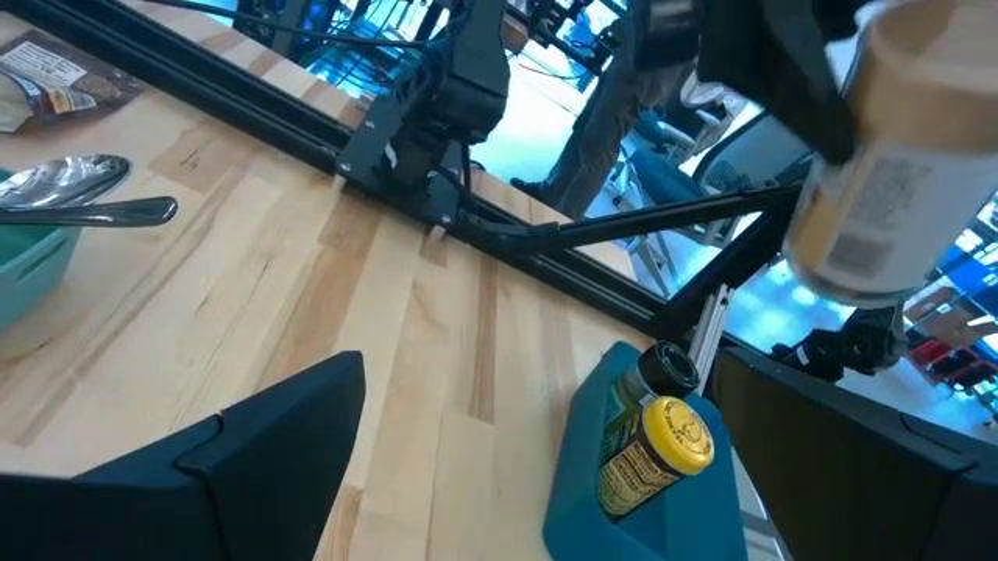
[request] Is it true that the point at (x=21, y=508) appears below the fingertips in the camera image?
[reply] Yes.
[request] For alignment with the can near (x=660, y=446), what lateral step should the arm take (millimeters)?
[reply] For the can near (x=660, y=446): 84 mm right.
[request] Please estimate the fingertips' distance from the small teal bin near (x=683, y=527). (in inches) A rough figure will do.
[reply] About 14 in.
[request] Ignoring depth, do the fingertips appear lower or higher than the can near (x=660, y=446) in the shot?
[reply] The fingertips are higher in the shot.
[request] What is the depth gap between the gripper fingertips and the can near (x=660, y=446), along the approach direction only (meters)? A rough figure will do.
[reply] 0.16 m.
